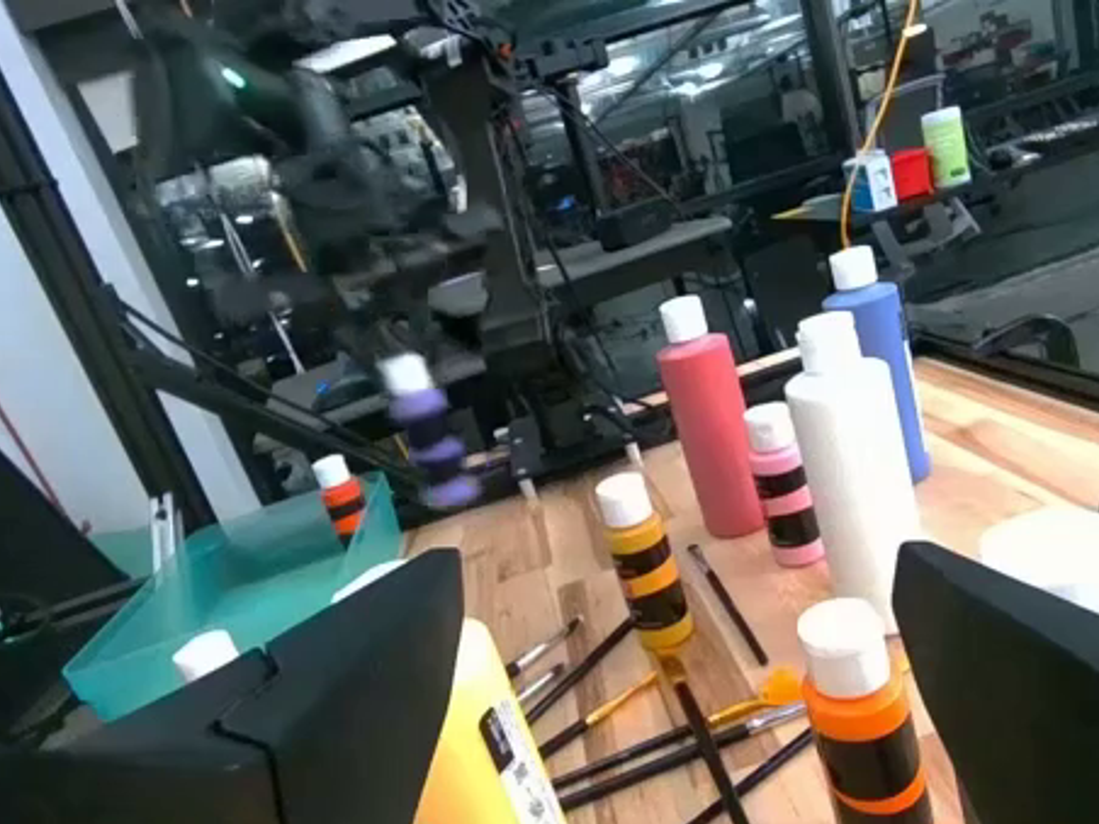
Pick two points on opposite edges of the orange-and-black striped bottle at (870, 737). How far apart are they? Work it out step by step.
Physical size ≈ 3.2 cm
Edges: (817, 750), (912, 727)
Size in the image = √((912 − 817)² + (750 − 727)²) = 98 px
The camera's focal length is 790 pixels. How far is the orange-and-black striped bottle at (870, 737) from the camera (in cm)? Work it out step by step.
Distance from the camera = focal length × physical size / size in the image = 790 × 3.2 / 98 = 25.8 cm
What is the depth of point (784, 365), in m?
0.853
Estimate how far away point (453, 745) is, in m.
0.219
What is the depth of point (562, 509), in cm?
69.9
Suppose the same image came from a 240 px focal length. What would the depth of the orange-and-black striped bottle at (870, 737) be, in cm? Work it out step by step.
Distance from the camera = focal length × physical size / size in the image = 240 × 3.2 / 98 = 7.8 cm
